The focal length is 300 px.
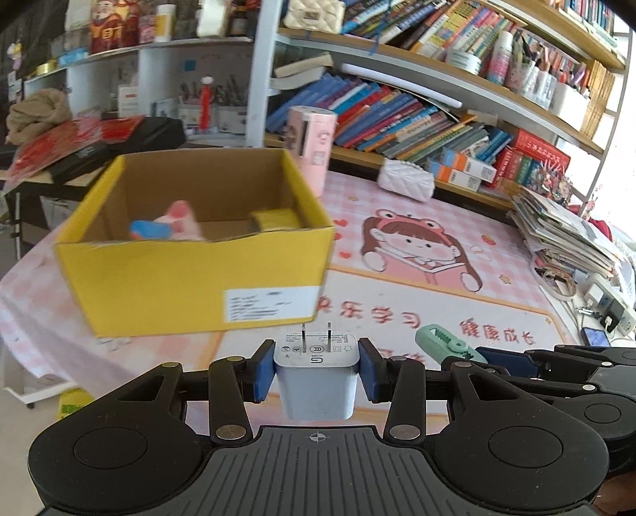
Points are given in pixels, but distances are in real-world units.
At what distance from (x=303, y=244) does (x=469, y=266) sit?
1.127ft

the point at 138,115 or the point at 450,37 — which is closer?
the point at 450,37

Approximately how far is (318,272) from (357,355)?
5.65 inches

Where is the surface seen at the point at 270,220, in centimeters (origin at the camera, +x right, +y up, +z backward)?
(-5.1, 5.6, -30.2)

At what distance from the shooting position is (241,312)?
27.1 cm

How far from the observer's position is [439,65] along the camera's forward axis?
0.492 meters

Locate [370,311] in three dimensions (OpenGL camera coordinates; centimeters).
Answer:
(5.9, -4.3, -34.0)

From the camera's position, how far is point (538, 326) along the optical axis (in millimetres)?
370

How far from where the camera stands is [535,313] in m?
0.393

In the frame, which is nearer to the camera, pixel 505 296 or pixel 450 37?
pixel 505 296

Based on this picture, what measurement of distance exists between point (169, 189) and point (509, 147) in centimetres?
82.7

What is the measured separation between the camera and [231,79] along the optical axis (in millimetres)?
741

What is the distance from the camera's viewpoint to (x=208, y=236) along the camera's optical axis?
39.4 cm

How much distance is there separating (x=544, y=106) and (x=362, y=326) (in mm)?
681

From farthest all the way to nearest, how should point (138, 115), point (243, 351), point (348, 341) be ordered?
1. point (138, 115)
2. point (243, 351)
3. point (348, 341)

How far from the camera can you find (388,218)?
0.530m

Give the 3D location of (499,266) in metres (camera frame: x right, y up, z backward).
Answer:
(0.338, 0.015, -0.483)

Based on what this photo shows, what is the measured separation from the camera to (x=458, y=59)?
469 millimetres

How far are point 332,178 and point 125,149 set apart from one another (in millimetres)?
496

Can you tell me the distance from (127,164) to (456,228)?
0.598m

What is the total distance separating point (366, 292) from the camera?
1.192 ft

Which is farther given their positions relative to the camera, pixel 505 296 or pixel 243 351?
pixel 505 296

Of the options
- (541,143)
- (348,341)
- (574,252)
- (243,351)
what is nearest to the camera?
(348,341)
